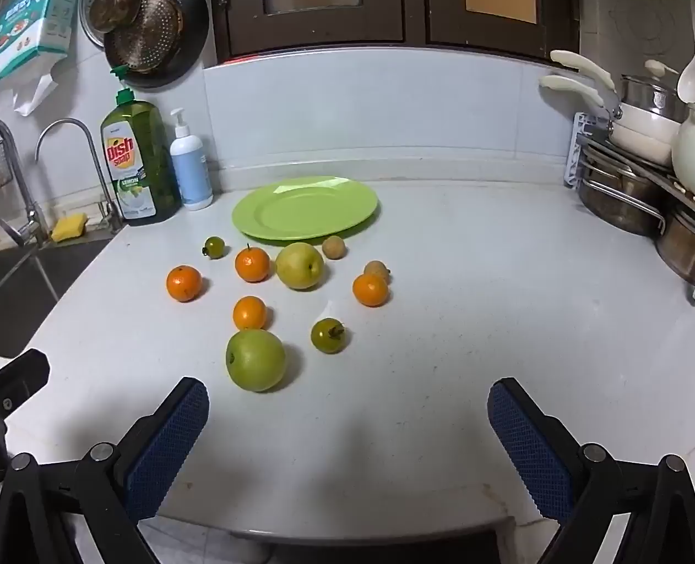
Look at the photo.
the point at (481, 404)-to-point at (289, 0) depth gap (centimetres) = 24.2
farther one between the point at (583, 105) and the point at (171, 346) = point at (583, 105)
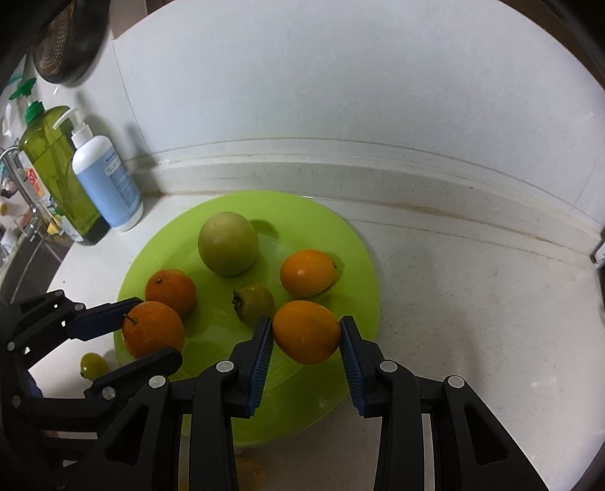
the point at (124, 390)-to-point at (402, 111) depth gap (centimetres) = 9.2
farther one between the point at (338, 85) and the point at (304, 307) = point at (338, 85)
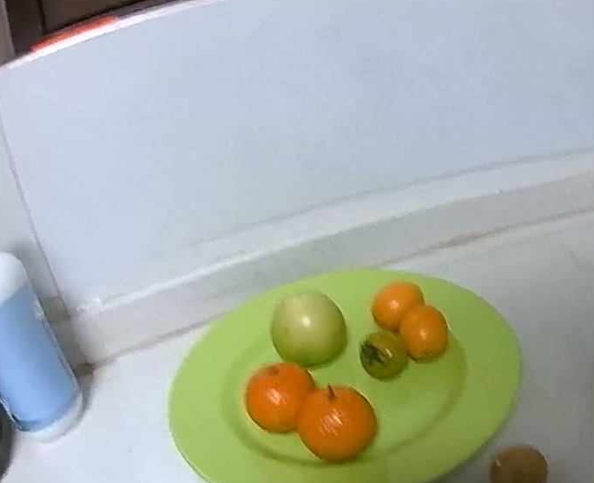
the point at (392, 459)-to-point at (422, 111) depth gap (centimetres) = 18.9
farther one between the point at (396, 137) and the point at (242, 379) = point at (396, 137)
